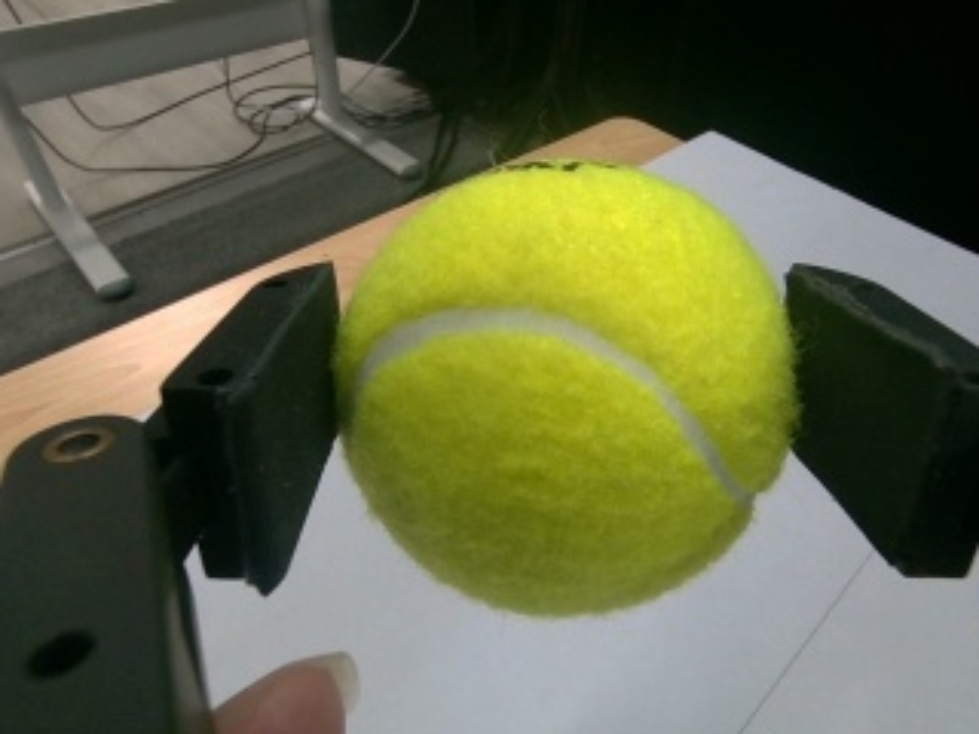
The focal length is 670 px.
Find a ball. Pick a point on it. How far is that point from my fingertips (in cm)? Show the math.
Where the fingertips would meet: pixel (546, 338), depth ≈ 10.8 cm
Ball: pixel (564, 380), depth ≈ 6.5 cm
Ahead = object depth - fingertip depth = 6.5 - 10.8 = -4.3 cm
Right of the fingertips ≈ 0.0 cm
Down from the fingertips ≈ 0.6 cm
Straight-line distance = √(ahead² + right² + down²) = √((-4.3)² + 0.0² + 0.6²) = 4.3 cm
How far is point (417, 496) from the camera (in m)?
0.07
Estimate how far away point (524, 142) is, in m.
1.63
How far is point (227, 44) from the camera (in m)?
1.58
